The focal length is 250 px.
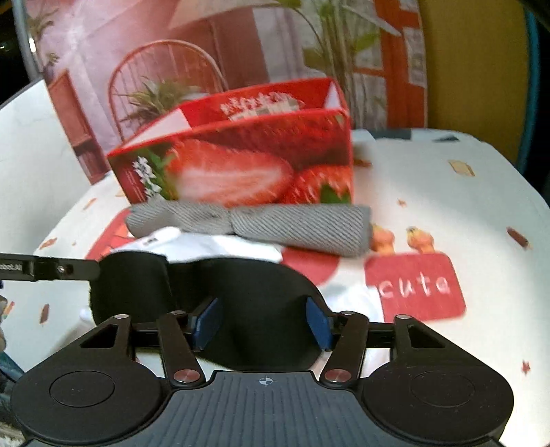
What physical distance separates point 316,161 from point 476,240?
20.7 centimetres

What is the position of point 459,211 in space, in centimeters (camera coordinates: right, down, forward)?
(24.7, -3.7, 25.6)

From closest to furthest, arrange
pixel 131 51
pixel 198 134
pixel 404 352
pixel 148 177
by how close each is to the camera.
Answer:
pixel 404 352, pixel 198 134, pixel 148 177, pixel 131 51

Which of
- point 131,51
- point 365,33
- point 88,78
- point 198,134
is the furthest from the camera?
point 88,78

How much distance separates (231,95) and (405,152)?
329mm

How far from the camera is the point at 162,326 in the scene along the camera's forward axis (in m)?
0.083

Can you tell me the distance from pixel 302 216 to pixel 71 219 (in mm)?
564

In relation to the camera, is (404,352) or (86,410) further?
(404,352)

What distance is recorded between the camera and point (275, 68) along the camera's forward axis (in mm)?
533

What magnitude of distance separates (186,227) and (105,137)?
762mm

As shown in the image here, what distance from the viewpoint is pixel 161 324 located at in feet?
0.276

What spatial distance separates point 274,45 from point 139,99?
1.434 ft

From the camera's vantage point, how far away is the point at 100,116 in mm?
694

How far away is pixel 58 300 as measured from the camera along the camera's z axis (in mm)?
297

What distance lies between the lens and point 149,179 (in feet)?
1.007

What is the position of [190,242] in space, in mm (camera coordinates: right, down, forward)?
(-81, 2, 278)

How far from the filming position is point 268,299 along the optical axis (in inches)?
5.25

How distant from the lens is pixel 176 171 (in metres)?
0.289

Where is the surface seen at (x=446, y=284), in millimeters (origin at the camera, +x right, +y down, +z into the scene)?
(171, 41, 196)

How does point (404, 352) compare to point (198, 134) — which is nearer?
point (404, 352)

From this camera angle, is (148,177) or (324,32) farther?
(324,32)

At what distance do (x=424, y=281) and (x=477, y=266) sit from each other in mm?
70

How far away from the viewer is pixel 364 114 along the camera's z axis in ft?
1.835
